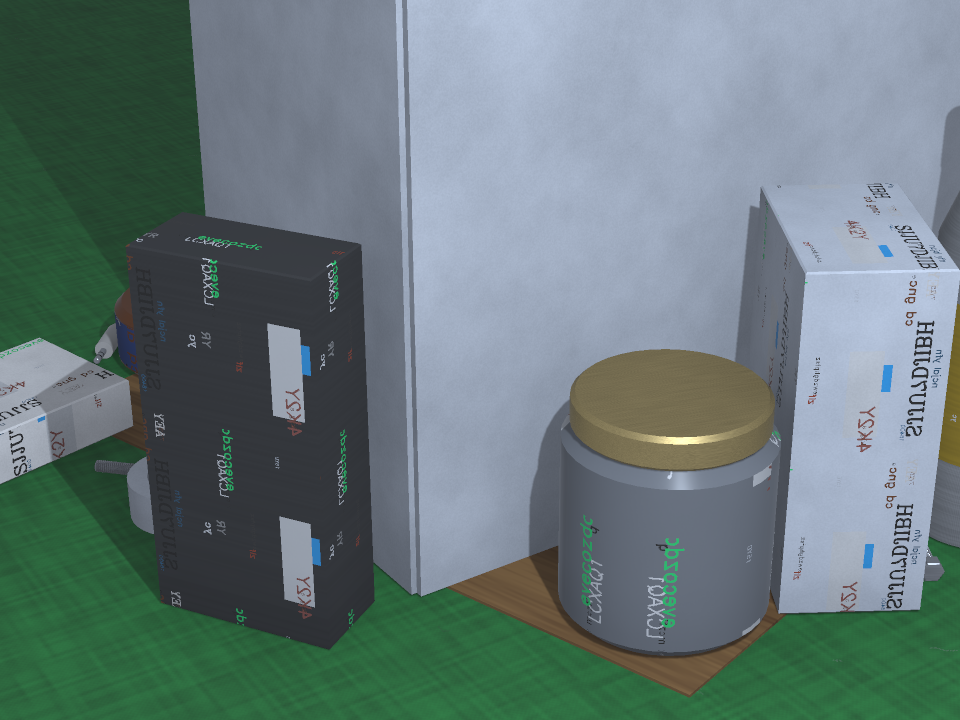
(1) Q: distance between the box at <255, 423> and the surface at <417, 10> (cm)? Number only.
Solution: 17.2
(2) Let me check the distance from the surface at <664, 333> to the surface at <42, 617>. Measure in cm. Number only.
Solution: 29.5
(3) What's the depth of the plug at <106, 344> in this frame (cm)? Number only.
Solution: 98.0
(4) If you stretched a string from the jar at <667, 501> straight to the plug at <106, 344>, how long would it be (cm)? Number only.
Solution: 40.5
